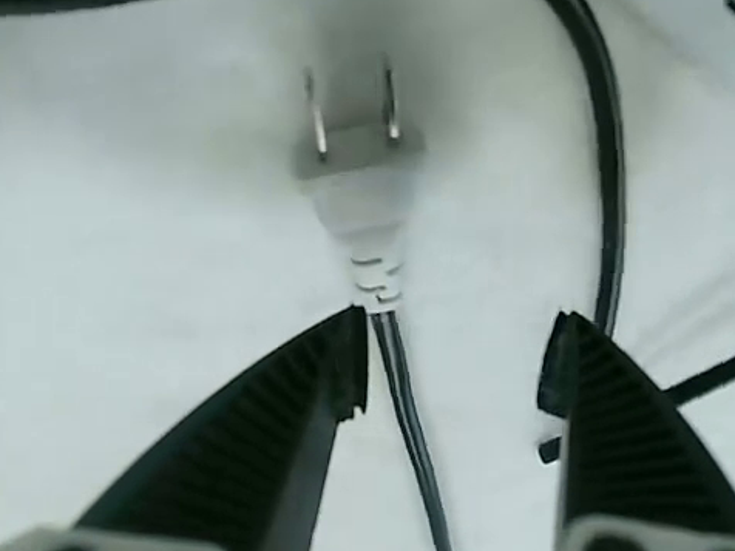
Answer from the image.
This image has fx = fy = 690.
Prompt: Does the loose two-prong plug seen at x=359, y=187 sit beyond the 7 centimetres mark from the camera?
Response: Yes.

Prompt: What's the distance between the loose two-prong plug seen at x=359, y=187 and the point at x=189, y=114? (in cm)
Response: 3.3 centimetres.

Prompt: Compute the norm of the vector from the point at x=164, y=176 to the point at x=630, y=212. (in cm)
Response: 9.6 centimetres.

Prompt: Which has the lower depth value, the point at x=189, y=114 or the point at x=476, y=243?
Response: The point at x=189, y=114.

